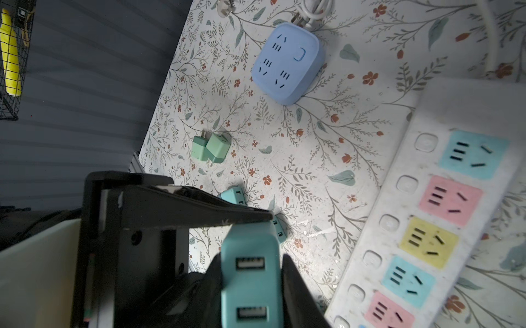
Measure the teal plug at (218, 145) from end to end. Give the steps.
Actual size ≈ 5.2 cm
Endpoints: (210, 160), (223, 136)
Size in pixels = √((223 − 210)² + (160 − 136)²) = 27 px
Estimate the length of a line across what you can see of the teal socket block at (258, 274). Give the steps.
Actual size ≈ 2.4 cm
Endpoints: (222, 275), (280, 274)
Size in pixels = √((280 − 222)² + (275 − 274)²) = 58 px
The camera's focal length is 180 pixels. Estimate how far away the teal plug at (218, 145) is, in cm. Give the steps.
Distance = focal length × actual size / size in pixels = 180 × 5.2 / 27 = 34.7 cm
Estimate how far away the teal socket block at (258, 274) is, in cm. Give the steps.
Distance = focal length × actual size / size in pixels = 180 × 2.4 / 58 = 7.4 cm
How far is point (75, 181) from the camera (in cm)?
59.0
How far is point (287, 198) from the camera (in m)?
0.298
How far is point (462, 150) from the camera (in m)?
0.165
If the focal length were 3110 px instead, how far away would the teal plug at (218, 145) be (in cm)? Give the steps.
Distance = focal length × actual size / size in pixels = 3110 × 5.2 / 27 = 599.0 cm
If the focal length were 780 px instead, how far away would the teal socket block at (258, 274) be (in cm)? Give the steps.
Distance = focal length × actual size / size in pixels = 780 × 2.4 / 58 = 32.3 cm
